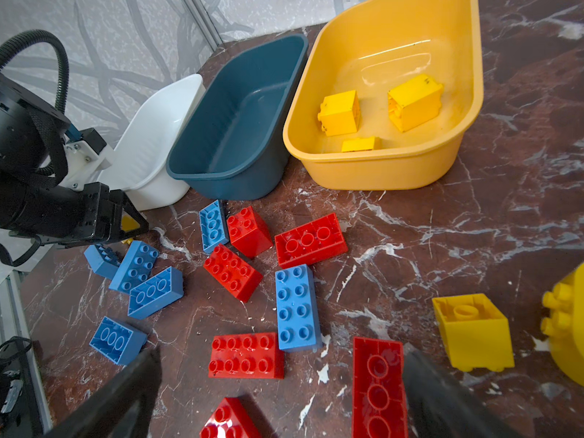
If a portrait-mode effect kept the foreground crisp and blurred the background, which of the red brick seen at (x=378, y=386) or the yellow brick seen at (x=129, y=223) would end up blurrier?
the yellow brick
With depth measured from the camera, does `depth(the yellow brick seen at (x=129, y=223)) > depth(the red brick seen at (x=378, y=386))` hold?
yes
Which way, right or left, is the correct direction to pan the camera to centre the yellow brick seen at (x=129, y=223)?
left
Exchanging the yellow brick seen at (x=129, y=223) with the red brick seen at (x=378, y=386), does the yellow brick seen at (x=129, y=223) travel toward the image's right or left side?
right
